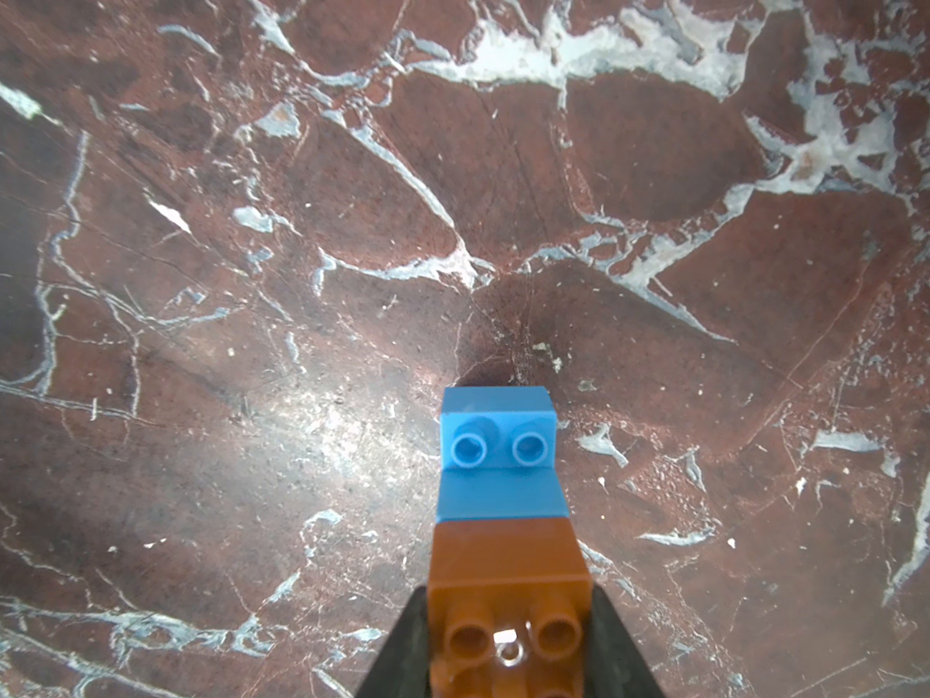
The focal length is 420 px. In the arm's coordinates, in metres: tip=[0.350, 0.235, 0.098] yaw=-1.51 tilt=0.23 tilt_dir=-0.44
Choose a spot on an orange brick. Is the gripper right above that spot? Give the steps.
Orange brick: pixel (503, 563)
Going straight down, the gripper lands at: (507, 606)
Gap right in the image ≈ -0.002 m
Gap up in the image ≈ 0.018 m
Image right, in the arm's axes = (cos(yaw), sin(yaw)) = (cos(-1.51), sin(-1.51)) = (0.061, -0.998)
Image up, in the arm's axes = (-sin(yaw), cos(yaw)) = (0.998, 0.061)
Move = gap right × image right + gap up × image up = -0.002 × (0.061, -0.998) + 0.018 × (0.998, 0.061) = (0.018, 0.003) m
Goal = tip + move = (0.350, 0.235) + (0.018, 0.003) = (0.368, 0.238) m
Distance to move = √(0.018² + 0.003²) = 0.018 m
Lined up (within 0.02 m)? 0.018 < 0.02, so yes
